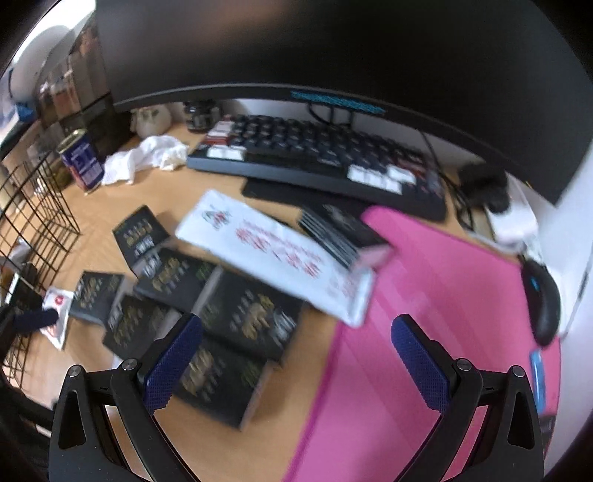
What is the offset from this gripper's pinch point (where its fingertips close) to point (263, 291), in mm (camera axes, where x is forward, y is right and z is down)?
(12, -21, -9)

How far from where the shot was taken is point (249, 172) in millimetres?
224

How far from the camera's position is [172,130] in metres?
0.315

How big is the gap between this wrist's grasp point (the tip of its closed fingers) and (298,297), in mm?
14

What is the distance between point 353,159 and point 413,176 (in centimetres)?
6.7

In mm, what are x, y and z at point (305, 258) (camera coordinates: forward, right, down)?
(153, 7, 7)

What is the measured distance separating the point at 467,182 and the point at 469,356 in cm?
21.4

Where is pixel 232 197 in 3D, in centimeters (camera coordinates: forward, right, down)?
(21.4, -6.1, -5.0)

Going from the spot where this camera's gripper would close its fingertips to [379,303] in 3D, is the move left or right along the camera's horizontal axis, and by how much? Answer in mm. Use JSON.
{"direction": "right", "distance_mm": 60}

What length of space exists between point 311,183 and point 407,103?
4.65 inches

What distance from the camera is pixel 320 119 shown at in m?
0.259

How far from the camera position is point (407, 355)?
8.6cm

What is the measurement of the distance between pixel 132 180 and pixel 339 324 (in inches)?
11.33

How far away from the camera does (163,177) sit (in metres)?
0.235

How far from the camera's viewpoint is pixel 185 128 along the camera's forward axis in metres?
0.316

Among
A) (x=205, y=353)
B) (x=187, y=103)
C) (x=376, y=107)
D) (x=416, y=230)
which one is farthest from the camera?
(x=187, y=103)

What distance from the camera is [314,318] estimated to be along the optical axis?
151 millimetres

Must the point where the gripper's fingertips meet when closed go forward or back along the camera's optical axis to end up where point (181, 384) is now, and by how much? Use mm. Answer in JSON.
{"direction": "back", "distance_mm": 28}

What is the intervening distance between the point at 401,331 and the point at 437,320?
3.24 inches

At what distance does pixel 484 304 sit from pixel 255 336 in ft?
0.659

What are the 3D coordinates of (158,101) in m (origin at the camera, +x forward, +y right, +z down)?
(0.166, -0.141, -0.150)

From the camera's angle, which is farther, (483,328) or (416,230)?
(416,230)

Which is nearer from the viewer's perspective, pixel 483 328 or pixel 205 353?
pixel 205 353

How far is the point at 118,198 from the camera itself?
215 mm

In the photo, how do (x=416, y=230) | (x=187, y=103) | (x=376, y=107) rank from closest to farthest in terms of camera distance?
(x=376, y=107), (x=416, y=230), (x=187, y=103)

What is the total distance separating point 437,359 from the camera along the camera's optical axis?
2.56 inches
